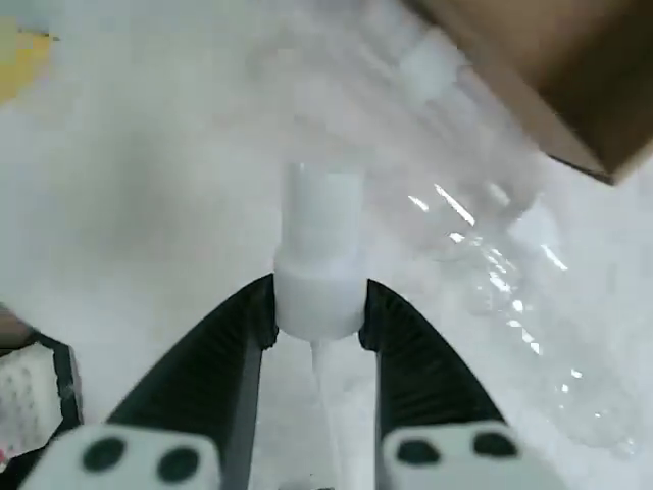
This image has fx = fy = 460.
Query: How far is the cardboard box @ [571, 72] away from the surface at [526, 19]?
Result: 29 millimetres.
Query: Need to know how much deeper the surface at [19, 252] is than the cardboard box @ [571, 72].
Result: 31 millimetres.
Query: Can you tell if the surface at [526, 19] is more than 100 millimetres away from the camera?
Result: Yes.
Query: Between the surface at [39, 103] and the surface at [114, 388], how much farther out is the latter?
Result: 44 millimetres.
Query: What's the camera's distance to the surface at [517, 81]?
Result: 157 millimetres.
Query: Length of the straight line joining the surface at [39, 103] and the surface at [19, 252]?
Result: 72 millimetres.
